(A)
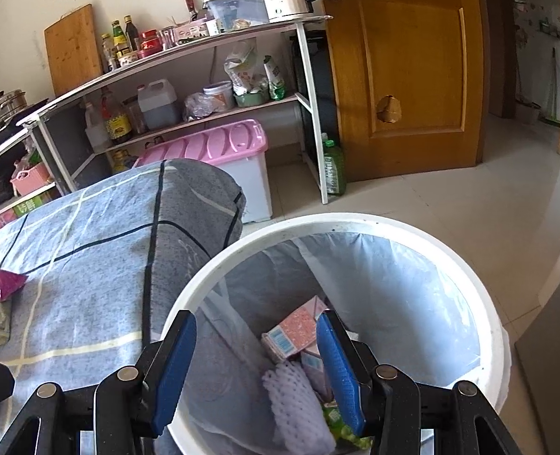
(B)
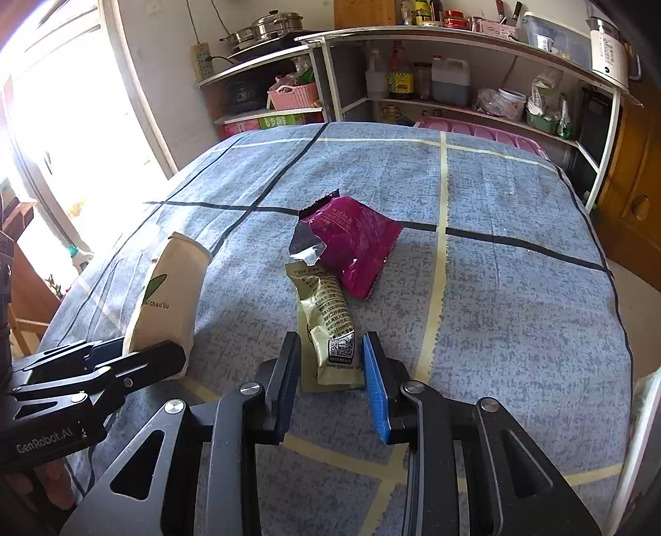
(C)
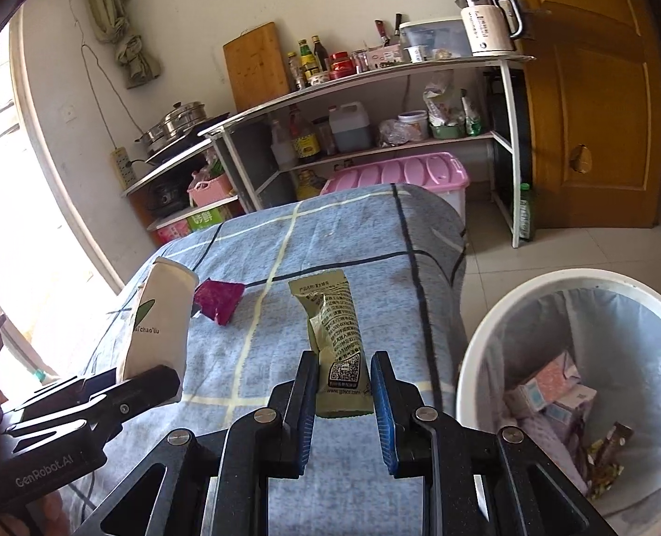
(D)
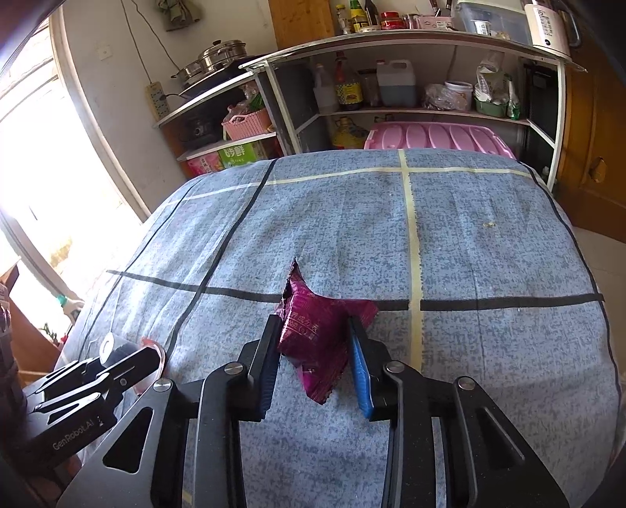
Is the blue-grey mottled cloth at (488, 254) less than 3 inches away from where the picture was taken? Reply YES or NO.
NO
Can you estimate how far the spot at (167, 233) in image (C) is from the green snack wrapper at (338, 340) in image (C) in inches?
59.2 inches
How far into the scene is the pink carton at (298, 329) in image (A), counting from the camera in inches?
10.3 inches
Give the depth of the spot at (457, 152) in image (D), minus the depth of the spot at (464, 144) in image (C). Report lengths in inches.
-34.3 inches
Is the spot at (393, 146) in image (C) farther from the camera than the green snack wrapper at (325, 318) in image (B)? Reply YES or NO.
YES
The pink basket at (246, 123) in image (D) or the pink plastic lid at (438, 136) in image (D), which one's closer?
the pink plastic lid
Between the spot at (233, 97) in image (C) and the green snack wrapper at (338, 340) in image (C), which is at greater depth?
the spot at (233, 97) in image (C)
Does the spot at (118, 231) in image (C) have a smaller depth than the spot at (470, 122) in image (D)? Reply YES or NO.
NO
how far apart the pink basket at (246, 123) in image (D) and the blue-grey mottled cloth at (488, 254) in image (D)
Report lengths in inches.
36.1 inches
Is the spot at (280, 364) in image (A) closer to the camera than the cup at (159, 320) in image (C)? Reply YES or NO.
NO
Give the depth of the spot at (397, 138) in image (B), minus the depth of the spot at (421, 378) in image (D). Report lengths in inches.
7.7 inches
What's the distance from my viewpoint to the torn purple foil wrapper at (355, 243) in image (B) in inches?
5.2 inches
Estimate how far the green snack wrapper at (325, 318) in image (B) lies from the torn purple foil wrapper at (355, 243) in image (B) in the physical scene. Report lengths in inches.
1.7 inches
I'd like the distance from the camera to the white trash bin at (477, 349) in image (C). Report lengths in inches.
6.7 inches
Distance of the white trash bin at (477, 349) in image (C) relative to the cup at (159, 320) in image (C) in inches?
7.9 inches
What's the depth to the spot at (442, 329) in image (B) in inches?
4.6 inches
